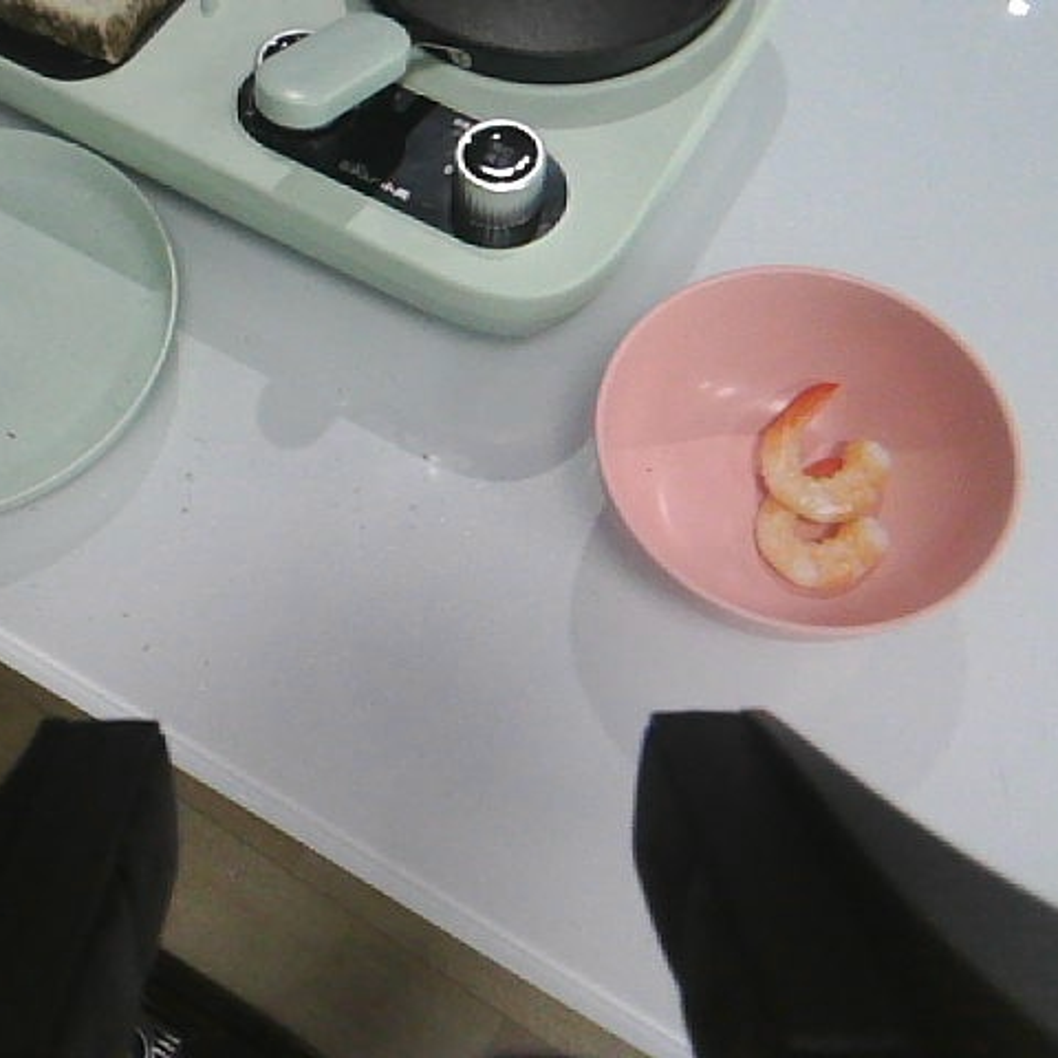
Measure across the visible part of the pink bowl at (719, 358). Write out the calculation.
Real size ~ 13.0 cm
Edge pixels: (663, 305), (952, 593)
Apparent size = sqrt((952 - 663)**2 + (593 - 305)**2) = 408 px
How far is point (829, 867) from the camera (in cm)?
8.7
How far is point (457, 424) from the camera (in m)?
0.428
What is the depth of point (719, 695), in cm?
38.1
